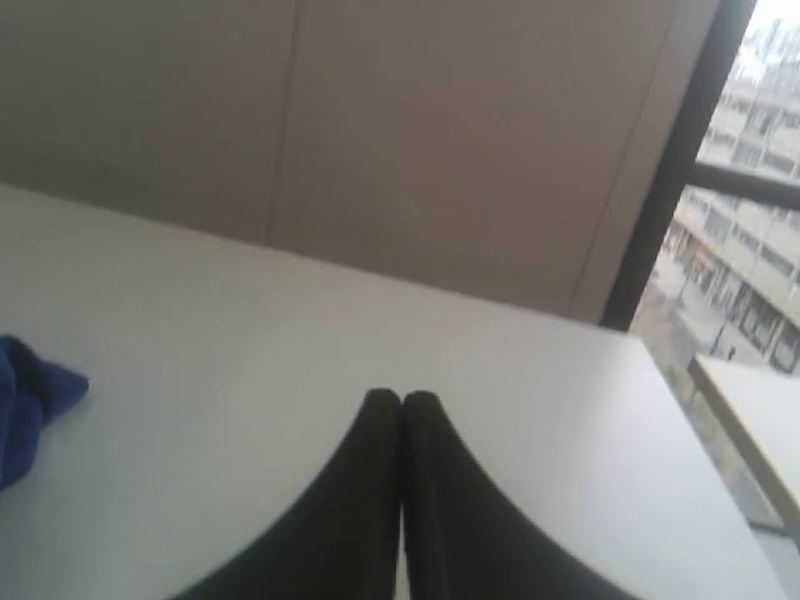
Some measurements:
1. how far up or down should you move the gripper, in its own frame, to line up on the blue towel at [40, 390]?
down by 0.145 m
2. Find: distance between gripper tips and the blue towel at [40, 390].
0.379 m
